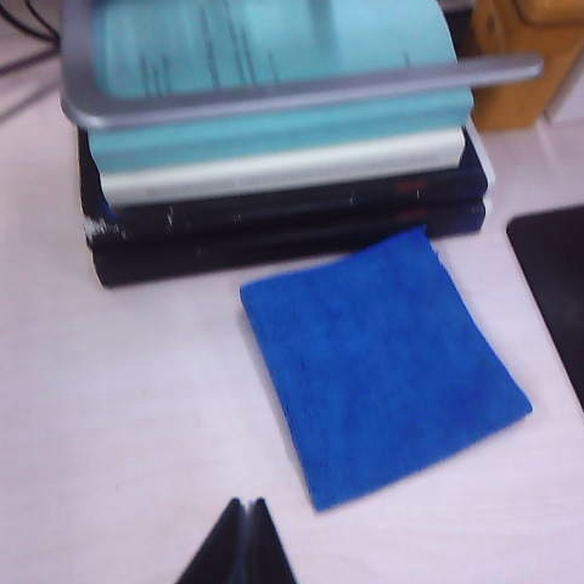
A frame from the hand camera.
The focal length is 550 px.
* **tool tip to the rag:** 29.2 cm.
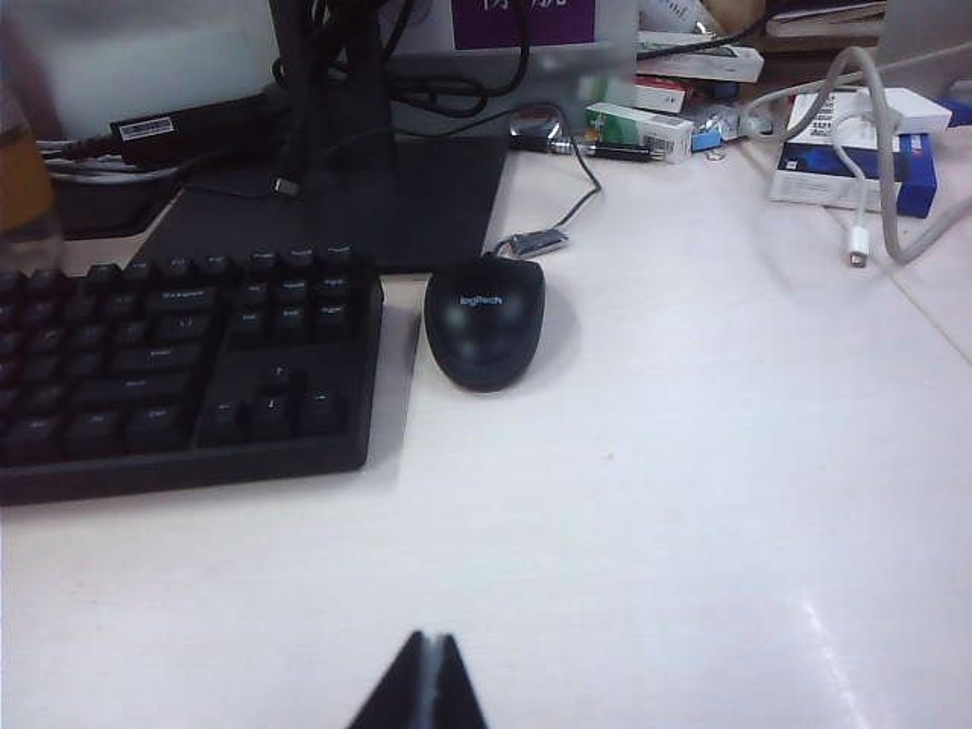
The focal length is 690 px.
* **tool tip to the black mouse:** 23.8 cm.
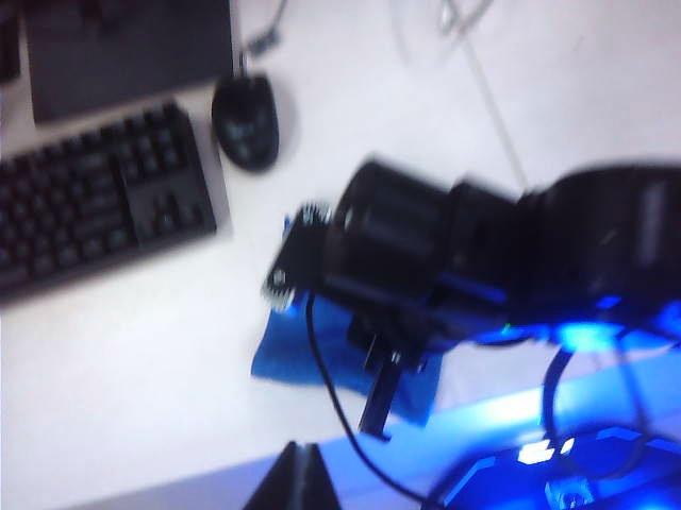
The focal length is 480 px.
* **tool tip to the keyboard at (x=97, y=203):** 42.2 cm.
